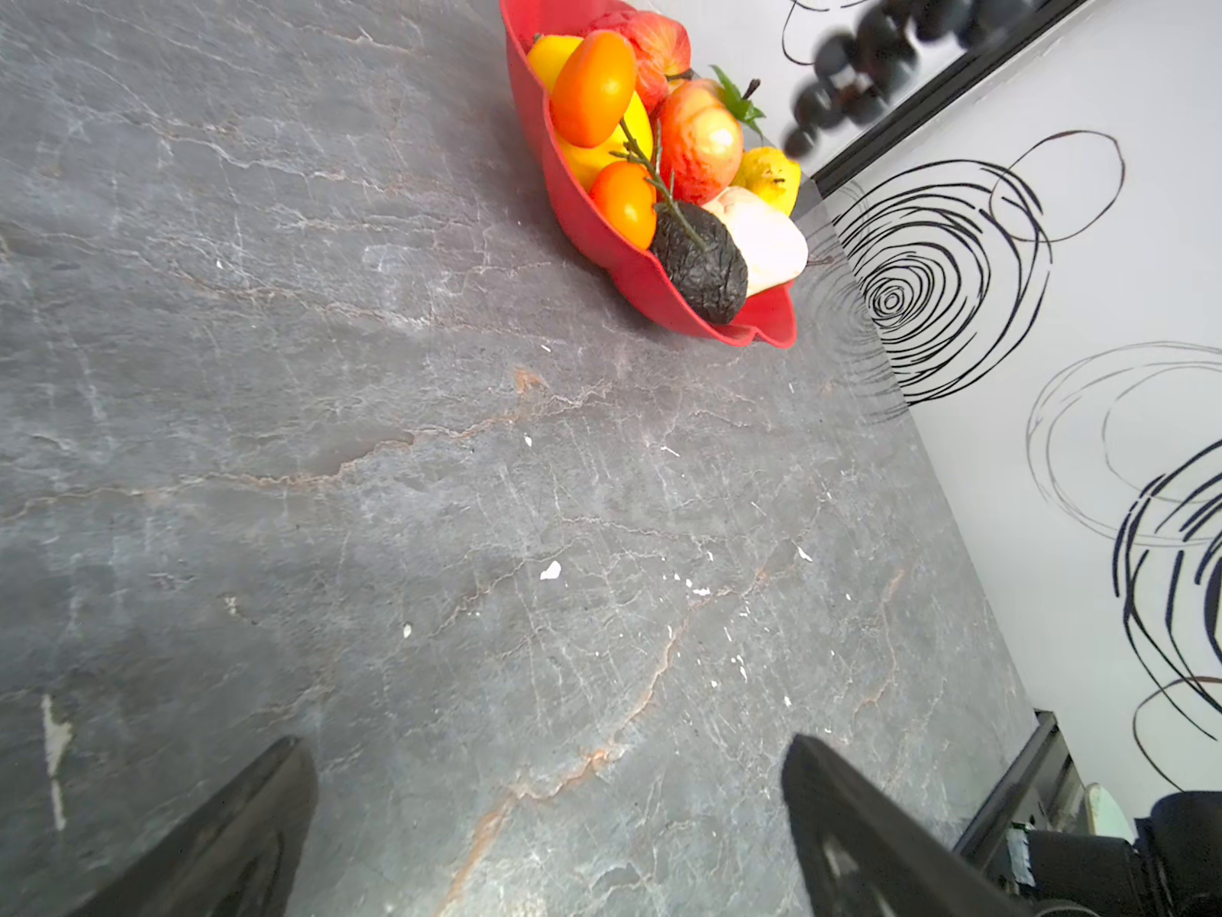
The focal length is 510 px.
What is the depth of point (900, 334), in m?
0.728
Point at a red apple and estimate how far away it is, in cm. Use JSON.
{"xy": [655, 36], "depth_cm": 29.0}
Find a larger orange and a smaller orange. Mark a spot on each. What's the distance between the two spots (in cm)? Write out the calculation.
Larger orange: pixel (599, 74), depth ≈ 22.3 cm
Smaller orange: pixel (625, 199), depth ≈ 24.5 cm
Offset across the image ≈ 4.3 cm
Depth offset = 24.5 - 22.3 = 2.2 cm
Straight-line distance = sqrt(offset across the image^2 + depth offset^2) = sqrt(4.3^2 + 2.2^2) = 4.8 cm
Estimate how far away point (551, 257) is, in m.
0.282
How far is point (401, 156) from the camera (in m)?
0.236
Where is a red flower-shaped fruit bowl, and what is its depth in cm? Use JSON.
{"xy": [583, 218], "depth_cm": 24.2}
